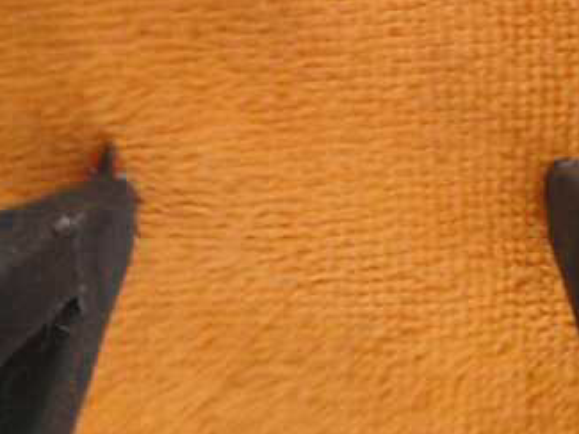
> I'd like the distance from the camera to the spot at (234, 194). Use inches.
6.0 in.
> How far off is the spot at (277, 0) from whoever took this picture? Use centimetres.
14.5 cm.
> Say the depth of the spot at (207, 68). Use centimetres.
14.9 cm.
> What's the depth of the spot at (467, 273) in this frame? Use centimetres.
14.9 cm.
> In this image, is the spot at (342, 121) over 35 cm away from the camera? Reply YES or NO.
NO.
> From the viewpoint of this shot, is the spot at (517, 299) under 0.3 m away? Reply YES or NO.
YES.
